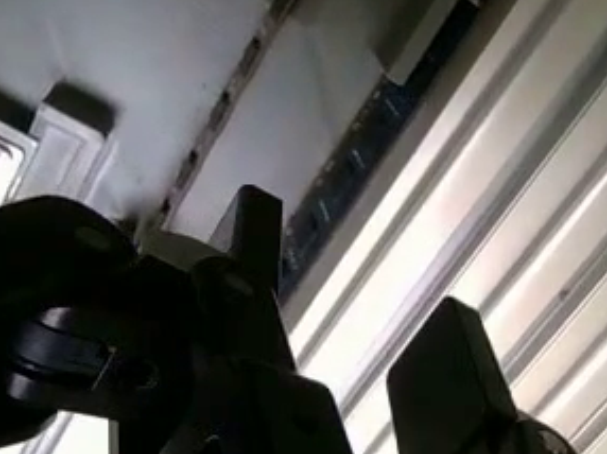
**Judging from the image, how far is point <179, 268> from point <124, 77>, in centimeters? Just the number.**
11.1

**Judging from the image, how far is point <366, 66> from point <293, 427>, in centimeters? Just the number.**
14.6

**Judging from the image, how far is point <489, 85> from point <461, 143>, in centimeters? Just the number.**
1.7

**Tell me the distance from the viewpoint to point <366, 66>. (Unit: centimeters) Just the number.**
21.7

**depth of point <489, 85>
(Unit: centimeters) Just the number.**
22.9

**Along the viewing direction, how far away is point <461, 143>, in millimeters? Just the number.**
234

